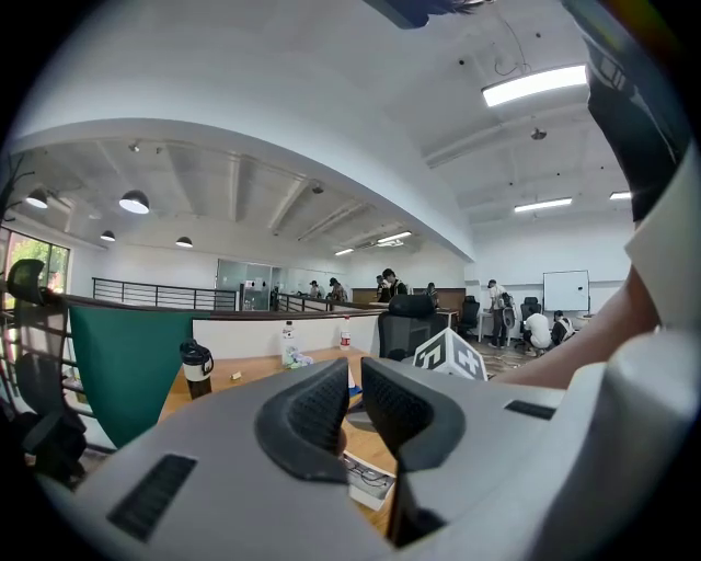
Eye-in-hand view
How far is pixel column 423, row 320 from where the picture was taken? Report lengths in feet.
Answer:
3.8
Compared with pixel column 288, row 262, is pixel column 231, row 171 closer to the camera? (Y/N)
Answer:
Y.
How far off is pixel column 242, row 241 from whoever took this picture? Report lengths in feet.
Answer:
15.9
